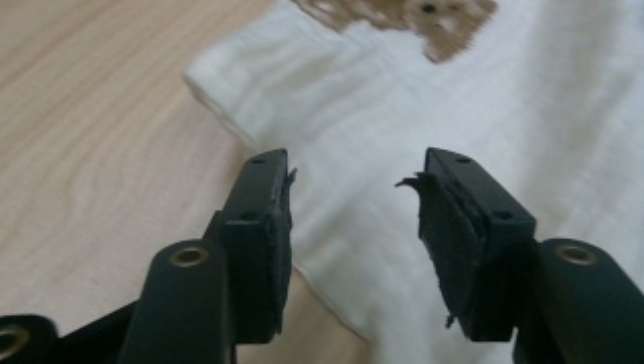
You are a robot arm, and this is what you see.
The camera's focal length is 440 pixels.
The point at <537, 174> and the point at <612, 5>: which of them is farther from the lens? the point at <612, 5>
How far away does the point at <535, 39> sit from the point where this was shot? approximately 17.8cm
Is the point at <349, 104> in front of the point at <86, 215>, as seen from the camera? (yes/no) no
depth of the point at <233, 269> approximately 7.8cm
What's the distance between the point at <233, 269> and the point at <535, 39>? approximately 16.0cm
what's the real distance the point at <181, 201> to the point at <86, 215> approximately 3.0cm
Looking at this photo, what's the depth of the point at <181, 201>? approximately 14.3cm
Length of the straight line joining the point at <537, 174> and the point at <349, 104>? approximately 7.1cm
